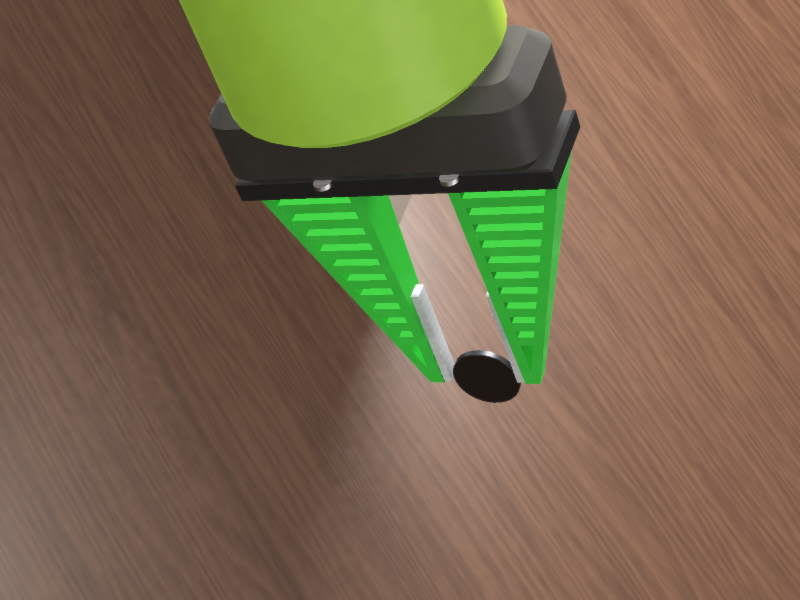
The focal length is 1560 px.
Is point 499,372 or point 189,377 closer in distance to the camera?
point 499,372

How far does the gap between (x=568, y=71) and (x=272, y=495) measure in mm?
564

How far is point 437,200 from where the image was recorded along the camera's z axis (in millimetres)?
1506

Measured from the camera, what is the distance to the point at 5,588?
1251mm

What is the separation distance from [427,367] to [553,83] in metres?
0.106

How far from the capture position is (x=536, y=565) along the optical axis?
1356 mm

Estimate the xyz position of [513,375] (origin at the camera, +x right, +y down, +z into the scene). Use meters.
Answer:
(0.031, 0.021, 0.431)

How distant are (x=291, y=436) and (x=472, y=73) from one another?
3.400ft

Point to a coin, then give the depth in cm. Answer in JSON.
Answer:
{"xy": [486, 376], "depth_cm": 43.5}

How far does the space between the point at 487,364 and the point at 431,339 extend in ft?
0.056

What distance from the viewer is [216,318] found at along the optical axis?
55.07 inches

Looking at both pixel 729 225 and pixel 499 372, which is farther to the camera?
pixel 729 225

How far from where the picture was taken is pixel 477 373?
435 millimetres

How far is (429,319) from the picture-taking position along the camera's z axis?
1.396ft

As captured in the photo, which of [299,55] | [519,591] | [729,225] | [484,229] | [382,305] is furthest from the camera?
[729,225]

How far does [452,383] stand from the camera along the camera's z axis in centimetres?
141.9

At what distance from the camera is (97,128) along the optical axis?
1.462 m

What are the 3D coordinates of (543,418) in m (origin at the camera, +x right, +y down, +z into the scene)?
(0.130, 0.108, 1.422)
